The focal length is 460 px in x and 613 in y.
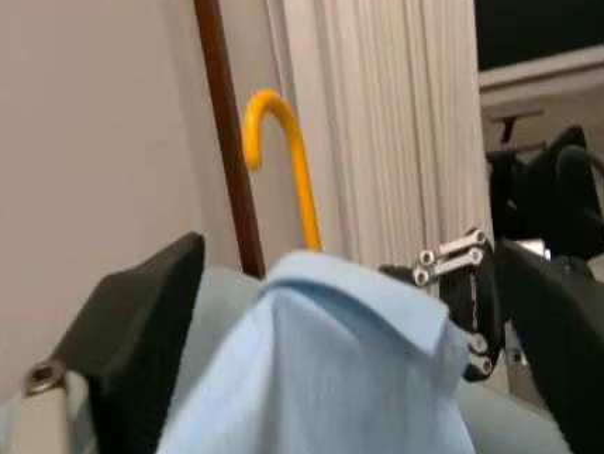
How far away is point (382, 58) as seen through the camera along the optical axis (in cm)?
104.7

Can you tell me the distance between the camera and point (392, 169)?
1082 millimetres

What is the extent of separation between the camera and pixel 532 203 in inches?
55.59

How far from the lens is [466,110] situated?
1.012 metres

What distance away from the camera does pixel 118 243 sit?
0.788m

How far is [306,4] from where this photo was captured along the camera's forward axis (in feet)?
3.603

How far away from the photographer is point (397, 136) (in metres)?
1.061
